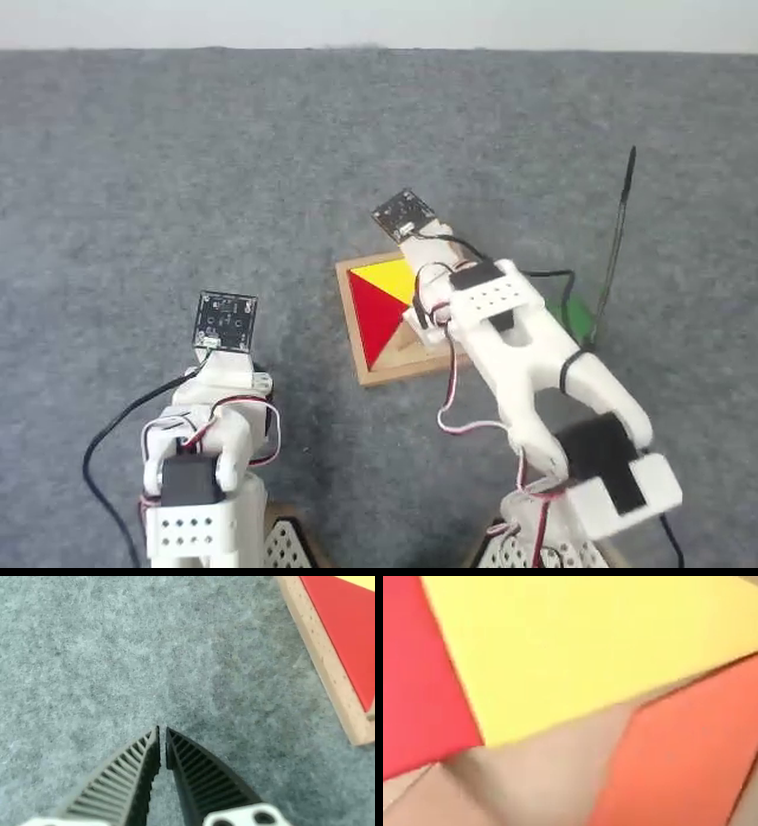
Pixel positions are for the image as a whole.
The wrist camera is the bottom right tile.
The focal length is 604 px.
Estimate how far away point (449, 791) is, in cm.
12.1
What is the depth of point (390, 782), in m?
0.122
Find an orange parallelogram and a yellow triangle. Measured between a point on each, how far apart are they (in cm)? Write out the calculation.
Orange parallelogram: at (690, 769), depth ≈ 11.8 cm
Yellow triangle: at (563, 595), depth ≈ 11.0 cm
Offset across the image ≈ 4.0 cm
Depth offset = 11.8 − 11.0 = 0.8 cm
Total distance = √(offset across the image² + depth offset²) = √(4.0² + 0.8²) = 4.1 cm
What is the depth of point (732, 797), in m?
0.120
